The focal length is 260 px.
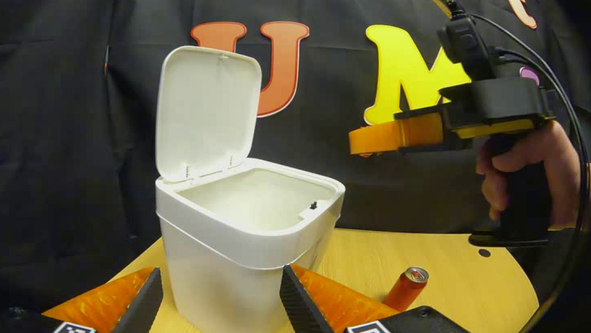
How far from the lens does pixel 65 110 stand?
45.5 cm

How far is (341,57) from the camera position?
60.9 centimetres

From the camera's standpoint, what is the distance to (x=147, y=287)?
0.102 m

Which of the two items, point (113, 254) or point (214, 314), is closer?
point (214, 314)

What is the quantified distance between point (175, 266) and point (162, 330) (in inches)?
6.54

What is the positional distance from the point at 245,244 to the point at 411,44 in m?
0.691

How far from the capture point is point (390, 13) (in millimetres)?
571

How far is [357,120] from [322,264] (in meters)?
0.406

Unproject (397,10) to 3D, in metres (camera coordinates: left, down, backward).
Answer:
(-0.324, -0.478, -0.568)

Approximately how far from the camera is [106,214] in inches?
24.74

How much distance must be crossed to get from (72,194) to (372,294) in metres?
0.812

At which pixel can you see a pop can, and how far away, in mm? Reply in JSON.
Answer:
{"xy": [407, 286], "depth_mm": 400}

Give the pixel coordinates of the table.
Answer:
(440, 263)

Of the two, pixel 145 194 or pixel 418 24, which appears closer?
pixel 418 24

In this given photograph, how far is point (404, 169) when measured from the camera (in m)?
0.663

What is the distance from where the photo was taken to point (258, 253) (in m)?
0.205

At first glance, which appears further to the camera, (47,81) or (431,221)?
(431,221)

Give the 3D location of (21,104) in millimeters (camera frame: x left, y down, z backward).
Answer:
(620, -174, -329)

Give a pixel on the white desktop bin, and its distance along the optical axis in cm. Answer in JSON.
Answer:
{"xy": [241, 248], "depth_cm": 20.8}

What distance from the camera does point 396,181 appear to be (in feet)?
2.212
